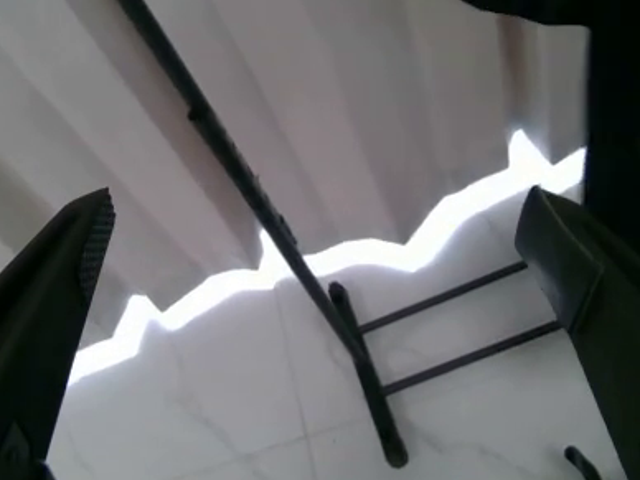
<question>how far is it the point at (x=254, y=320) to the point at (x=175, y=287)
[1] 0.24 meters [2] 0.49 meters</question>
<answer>1</answer>
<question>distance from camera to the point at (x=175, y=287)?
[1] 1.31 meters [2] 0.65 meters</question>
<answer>1</answer>
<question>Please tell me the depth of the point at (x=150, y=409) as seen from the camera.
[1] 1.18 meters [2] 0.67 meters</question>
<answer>1</answer>
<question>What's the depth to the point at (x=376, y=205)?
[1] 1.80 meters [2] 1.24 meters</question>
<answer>2</answer>
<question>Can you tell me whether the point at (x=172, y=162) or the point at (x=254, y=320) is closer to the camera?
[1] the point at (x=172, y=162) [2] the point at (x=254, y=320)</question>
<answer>1</answer>
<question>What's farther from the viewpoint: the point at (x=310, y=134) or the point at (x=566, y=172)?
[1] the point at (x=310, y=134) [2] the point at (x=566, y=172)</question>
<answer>2</answer>
